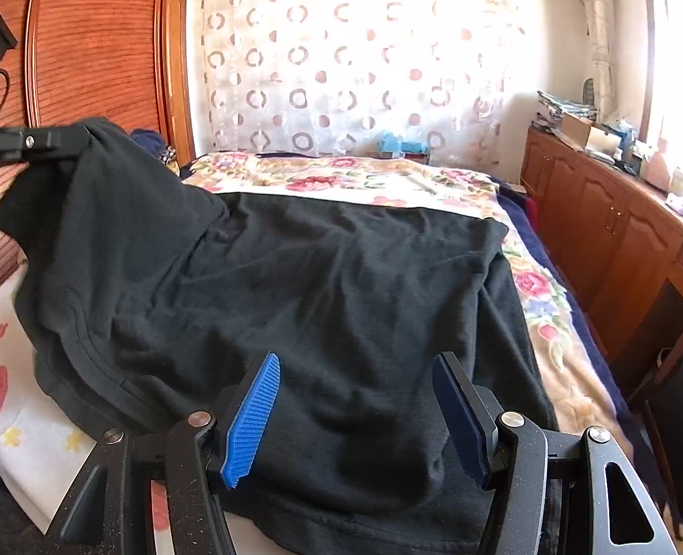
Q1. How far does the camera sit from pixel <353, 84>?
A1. 1.776 metres.

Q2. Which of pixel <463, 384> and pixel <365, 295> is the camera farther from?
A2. Pixel <365, 295>.

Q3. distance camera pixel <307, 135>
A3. 2.017 metres.

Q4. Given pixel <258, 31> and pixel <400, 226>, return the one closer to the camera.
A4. Pixel <400, 226>.

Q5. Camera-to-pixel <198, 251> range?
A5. 0.285 metres.

